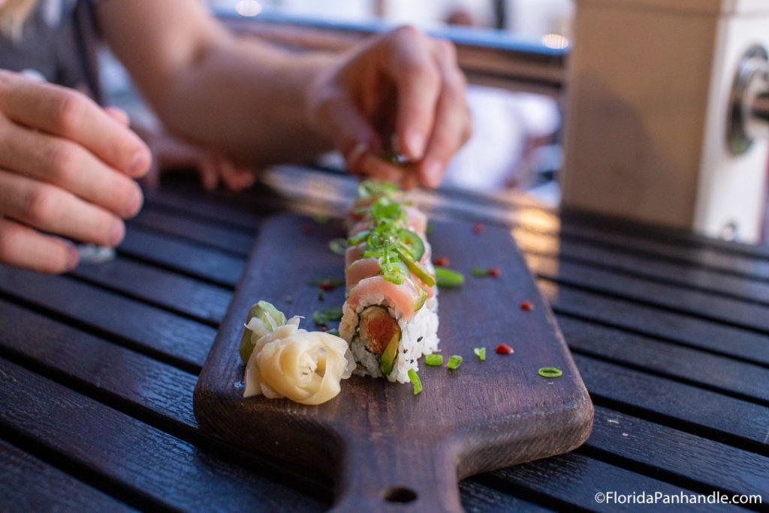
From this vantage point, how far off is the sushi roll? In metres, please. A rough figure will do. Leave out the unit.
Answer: 0.53
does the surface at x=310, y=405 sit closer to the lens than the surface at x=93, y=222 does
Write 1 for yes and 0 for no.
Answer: 1
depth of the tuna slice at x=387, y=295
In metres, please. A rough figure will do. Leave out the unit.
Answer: 0.53
